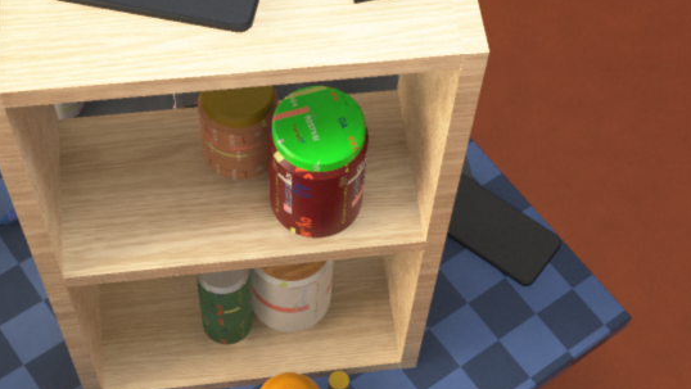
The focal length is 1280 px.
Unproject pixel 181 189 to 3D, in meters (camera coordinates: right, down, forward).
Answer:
(-0.144, -0.005, 1.130)

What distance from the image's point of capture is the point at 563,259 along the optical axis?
144.3cm

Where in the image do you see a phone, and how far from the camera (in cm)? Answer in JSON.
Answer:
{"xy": [500, 233], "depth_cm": 144.8}

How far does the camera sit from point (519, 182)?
89.61 inches

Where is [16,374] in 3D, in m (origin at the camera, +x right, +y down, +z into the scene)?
(-0.347, 0.189, 1.350)

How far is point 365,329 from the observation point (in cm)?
137.2

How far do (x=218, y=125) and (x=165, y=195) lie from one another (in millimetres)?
99

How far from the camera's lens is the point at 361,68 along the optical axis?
2.866 ft

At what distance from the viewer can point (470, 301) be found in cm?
141.3

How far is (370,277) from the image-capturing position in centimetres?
140.2

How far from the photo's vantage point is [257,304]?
133.8cm

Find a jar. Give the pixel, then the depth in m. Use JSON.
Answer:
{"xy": [236, 129], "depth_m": 1.067}

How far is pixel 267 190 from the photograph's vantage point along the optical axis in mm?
1133
